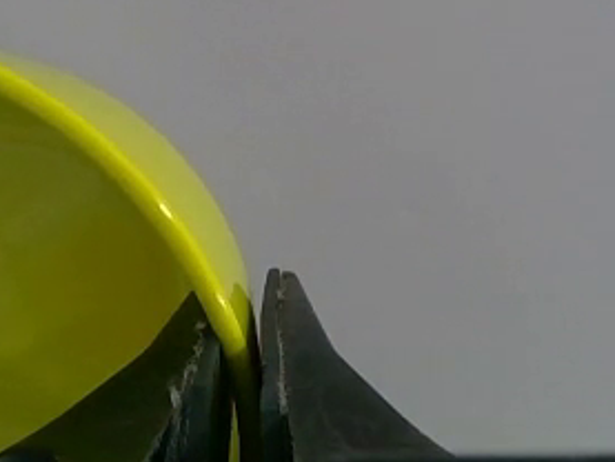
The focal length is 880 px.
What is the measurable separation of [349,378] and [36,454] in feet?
0.117

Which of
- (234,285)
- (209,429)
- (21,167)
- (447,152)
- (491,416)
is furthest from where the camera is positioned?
(491,416)

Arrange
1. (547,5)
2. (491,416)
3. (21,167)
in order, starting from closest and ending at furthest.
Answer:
(21,167) → (547,5) → (491,416)

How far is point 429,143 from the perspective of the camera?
493mm

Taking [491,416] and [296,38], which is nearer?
[296,38]

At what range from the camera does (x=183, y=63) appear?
0.516 m

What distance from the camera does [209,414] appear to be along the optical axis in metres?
0.088

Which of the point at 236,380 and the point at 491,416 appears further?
the point at 491,416

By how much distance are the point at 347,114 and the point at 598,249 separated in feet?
0.517

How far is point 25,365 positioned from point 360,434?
12.1cm

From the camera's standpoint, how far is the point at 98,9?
1.701 feet

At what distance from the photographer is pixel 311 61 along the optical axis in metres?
0.492

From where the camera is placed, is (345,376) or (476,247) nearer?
(345,376)

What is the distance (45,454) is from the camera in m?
0.076

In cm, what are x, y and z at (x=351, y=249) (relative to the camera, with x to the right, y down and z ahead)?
(2.6, 1.1, 53.5)

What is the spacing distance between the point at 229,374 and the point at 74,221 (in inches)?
3.29

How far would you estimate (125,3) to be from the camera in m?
0.511

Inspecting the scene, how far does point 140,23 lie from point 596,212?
281 millimetres

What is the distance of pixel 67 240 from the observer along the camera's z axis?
17.4 cm

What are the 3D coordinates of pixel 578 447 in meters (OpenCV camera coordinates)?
(0.164, 0.131, 0.545)

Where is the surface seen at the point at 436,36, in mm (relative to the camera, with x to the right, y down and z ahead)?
(69, -104, 466)

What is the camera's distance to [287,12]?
484 mm

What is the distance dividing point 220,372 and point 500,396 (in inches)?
18.64
